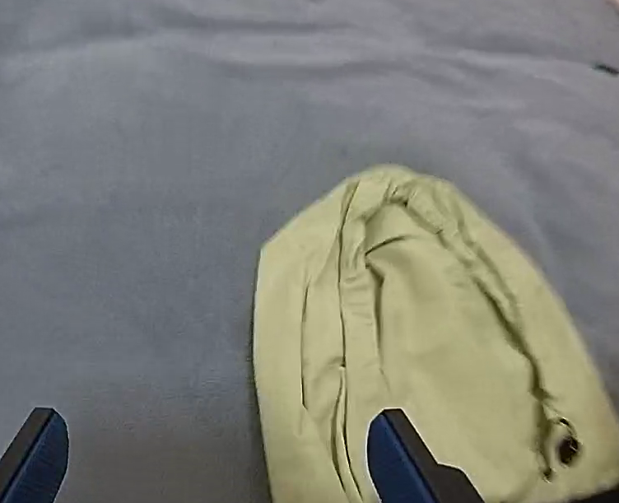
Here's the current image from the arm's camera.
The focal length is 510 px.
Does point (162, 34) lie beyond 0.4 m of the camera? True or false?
True.
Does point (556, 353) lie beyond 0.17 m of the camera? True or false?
True.
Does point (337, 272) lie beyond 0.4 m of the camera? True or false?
False.
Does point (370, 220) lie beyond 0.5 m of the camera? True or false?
False.
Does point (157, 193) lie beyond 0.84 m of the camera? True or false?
False.
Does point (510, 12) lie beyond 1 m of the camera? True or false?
False.
